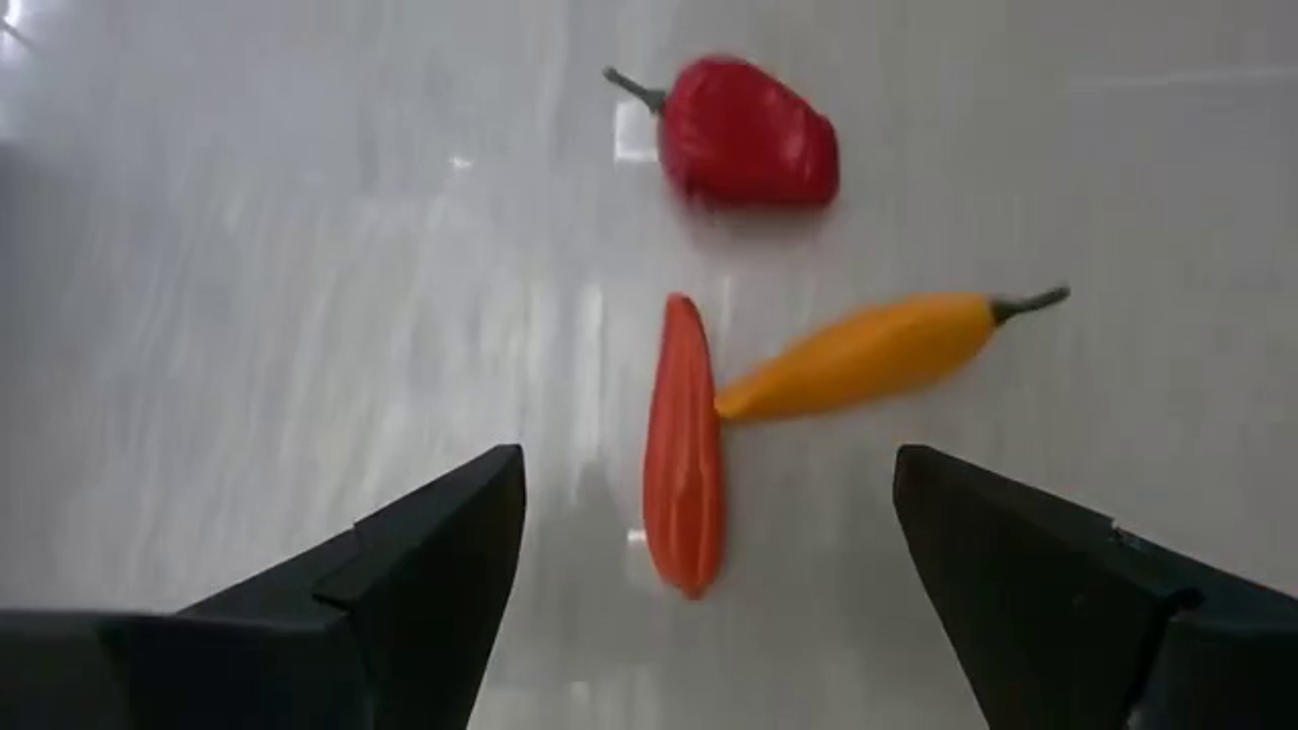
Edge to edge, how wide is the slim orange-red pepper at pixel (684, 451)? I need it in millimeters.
15

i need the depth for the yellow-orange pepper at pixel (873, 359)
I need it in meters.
0.123

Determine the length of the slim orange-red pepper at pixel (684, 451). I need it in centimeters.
5.9

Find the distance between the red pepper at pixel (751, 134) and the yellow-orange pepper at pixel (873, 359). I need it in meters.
0.048

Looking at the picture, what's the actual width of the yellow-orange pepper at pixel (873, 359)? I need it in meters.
0.018

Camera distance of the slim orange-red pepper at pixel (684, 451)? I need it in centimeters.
12.6

